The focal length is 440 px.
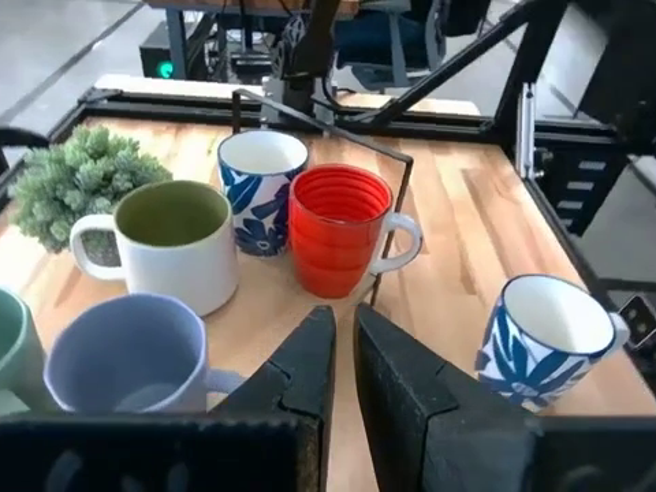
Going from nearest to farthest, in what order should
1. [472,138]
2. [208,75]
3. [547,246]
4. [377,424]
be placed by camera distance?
1. [377,424]
2. [547,246]
3. [472,138]
4. [208,75]

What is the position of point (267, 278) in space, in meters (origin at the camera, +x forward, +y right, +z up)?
(0.436, -0.061, -0.032)

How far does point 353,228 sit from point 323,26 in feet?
1.358

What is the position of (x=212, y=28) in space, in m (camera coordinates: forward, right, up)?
(2.612, -0.693, 1.304)

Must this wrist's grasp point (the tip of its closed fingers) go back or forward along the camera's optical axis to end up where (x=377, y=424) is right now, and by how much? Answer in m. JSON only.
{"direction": "back", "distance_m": 0.028}

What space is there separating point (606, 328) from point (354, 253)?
0.201m

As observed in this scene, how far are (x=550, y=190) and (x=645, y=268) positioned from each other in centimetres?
150.6

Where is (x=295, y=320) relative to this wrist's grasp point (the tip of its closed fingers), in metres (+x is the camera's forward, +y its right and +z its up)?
(0.290, -0.034, -0.047)

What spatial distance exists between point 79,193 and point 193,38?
1.809 metres

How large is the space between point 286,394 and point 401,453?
0.072ft

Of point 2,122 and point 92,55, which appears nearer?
point 2,122

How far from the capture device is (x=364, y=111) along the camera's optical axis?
2.624ft

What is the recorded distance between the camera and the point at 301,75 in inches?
27.84

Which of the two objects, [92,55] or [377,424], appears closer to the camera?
[377,424]

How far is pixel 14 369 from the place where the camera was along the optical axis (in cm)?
24.0

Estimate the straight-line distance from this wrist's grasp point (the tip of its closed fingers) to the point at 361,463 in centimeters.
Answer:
28.7

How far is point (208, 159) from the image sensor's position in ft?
2.227

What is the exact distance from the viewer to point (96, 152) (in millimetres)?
426

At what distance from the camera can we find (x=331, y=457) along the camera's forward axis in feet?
1.157

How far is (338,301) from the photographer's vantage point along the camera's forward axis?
43.6 cm

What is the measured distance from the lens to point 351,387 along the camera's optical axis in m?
0.403

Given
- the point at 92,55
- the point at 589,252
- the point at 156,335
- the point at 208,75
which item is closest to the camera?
the point at 156,335

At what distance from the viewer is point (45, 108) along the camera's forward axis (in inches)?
103.49

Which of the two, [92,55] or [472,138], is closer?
[472,138]

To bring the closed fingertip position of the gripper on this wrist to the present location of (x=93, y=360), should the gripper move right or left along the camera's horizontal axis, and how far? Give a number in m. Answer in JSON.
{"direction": "left", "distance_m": 0.154}

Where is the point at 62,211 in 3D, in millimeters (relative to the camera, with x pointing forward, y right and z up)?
(414, -257, 34)

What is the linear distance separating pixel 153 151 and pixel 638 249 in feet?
7.226
